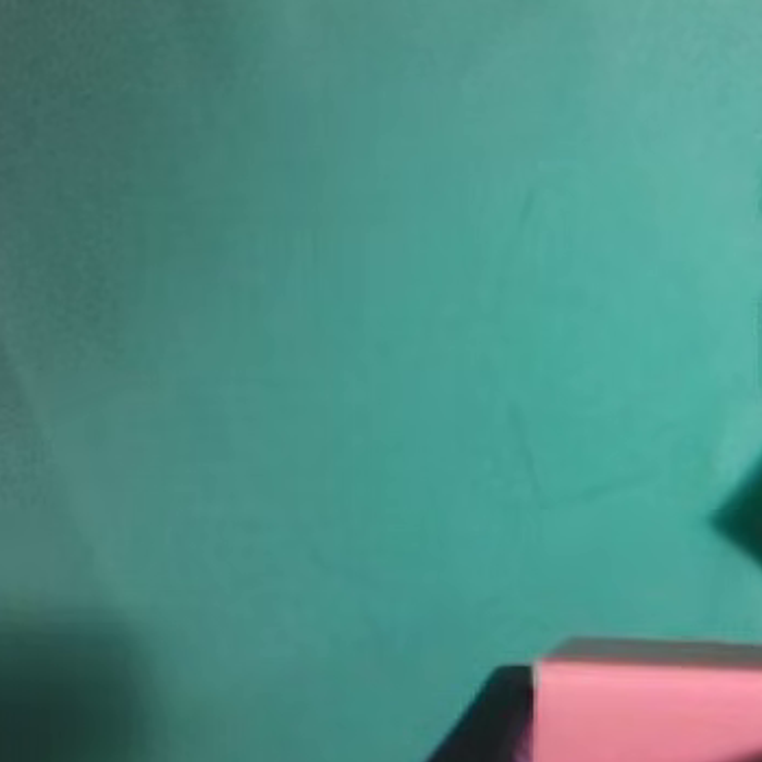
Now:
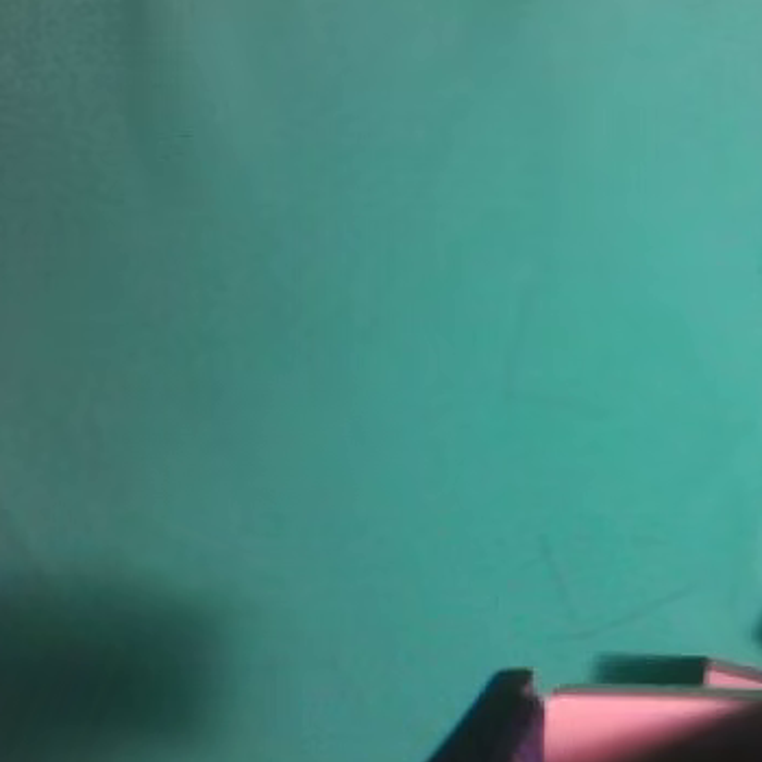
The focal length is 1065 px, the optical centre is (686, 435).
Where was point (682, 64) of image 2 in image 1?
[700, 11]
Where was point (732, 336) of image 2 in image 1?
[720, 249]
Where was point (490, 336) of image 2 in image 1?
[494, 225]
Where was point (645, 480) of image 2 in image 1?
[624, 369]
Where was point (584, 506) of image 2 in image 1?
[562, 387]
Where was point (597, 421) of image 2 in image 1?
[585, 311]
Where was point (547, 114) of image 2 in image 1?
[572, 40]
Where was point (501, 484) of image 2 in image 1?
[486, 359]
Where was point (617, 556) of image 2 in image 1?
[588, 436]
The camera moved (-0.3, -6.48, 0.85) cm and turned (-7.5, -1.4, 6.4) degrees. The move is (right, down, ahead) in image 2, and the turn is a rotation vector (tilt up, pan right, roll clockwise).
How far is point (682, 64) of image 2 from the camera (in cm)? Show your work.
In image 1: (700, 11)
Lens distortion: small
Without the rotation = (700, 11) rotated by (7.5, 1.4, -6.4) degrees = (669, -160)
Parallax in y = -160 - 64 = -224 px
Pixels from centre = -160 - 435 = -595 px
Depth = (focal length * move down - pixels from centre * move ahead) / parallax = (1065 * (-6.48) - (-595) * 0.85) / (-224) = (-6901.2 - (-505.75)) / (-224) = -6395.45 / (-224) = 28.6 cm
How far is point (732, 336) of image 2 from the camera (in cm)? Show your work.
In image 1: (720, 249)
Lens distortion: small
Without the rotation = (720, 249) rotated by (7.5, 1.4, -6.4) degrees = (718, 97)
Parallax in y = 97 - 336 = -239 px
Pixels from centre = 97 - 435 = -338 px
Depth = (focal length * move down - pixels from centre * move ahead) / parallax = (1065 * (-6.48) - (-338) * 0.85) / (-239) = (-6901.2 - (-287.3)) / (-239) = -6613.9 / (-239) = 27.7 cm
